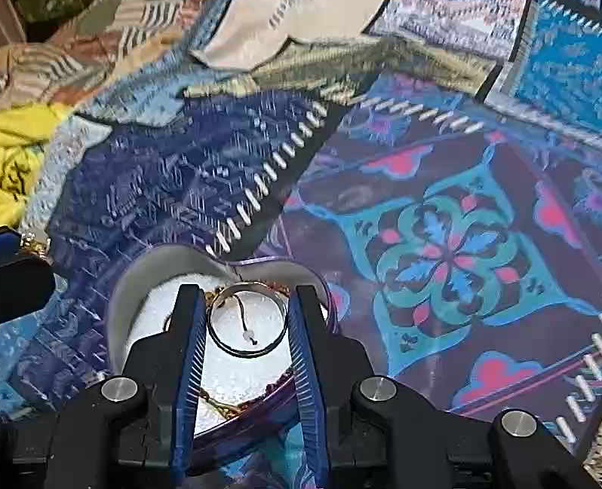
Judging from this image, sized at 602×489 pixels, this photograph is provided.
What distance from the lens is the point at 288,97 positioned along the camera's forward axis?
0.294 meters

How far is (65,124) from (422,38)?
0.365 metres

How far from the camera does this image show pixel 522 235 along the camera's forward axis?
0.691 ft

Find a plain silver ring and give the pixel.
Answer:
[247,319]

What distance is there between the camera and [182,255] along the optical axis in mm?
211

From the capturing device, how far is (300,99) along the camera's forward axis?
0.962ft

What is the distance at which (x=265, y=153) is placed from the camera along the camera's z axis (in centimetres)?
27.5

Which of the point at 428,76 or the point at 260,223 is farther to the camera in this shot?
the point at 428,76

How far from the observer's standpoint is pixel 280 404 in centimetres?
17.2

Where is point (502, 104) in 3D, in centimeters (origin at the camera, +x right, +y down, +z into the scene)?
(14.6, -9.5, 30.1)

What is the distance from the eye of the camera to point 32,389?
216 millimetres

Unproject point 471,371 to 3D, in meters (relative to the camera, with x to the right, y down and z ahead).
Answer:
(0.075, 0.056, 0.190)

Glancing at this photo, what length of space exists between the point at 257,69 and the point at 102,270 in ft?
0.928

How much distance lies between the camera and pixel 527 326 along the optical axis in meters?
0.191

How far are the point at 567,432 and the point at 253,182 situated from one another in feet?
0.694

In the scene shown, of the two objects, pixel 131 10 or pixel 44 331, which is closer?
pixel 44 331

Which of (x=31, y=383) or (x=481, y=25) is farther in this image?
(x=481, y=25)

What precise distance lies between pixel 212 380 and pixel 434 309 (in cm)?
10.2

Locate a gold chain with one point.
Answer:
[216,404]
